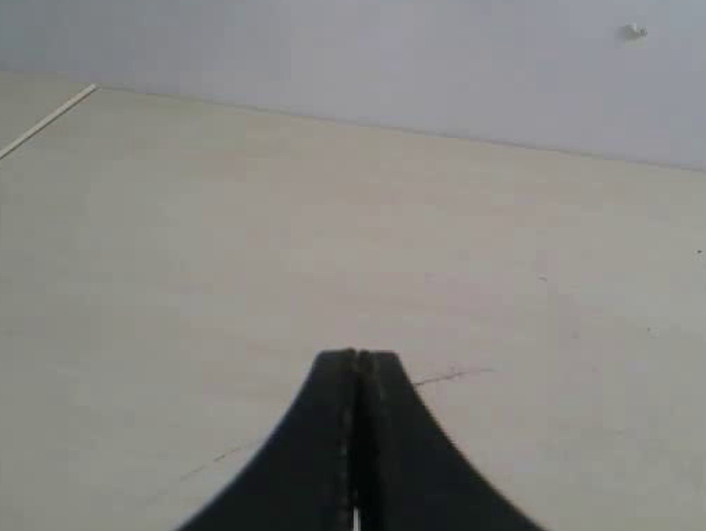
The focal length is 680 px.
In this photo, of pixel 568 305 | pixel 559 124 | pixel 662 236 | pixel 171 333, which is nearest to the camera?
pixel 171 333

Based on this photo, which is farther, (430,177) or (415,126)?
(415,126)

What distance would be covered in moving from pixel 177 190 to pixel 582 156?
0.389 m

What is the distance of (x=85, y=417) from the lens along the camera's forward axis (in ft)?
1.174

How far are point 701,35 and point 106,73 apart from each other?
0.572 m

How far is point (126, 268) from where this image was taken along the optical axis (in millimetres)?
463

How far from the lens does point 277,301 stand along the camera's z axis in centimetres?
44.6

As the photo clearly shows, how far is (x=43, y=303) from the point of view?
42.8 cm

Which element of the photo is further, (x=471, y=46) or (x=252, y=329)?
(x=471, y=46)

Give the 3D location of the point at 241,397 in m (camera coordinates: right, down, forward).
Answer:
(-0.060, 0.071, 0.377)

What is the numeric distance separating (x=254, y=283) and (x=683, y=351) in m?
0.277

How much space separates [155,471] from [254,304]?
0.435 ft

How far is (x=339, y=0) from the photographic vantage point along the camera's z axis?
624 millimetres

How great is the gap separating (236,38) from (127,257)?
288mm

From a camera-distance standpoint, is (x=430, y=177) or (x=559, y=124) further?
(x=559, y=124)

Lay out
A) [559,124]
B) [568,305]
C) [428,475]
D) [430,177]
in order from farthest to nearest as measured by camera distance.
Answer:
[559,124]
[430,177]
[568,305]
[428,475]

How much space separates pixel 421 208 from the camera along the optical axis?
561mm

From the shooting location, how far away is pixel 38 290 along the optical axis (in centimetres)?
43.6

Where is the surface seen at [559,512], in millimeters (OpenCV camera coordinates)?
(97, 115, 334)

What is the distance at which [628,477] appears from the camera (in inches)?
13.93

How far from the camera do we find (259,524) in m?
0.070

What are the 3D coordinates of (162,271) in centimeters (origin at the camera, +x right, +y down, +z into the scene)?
(-12.8, 0.3, 46.3)
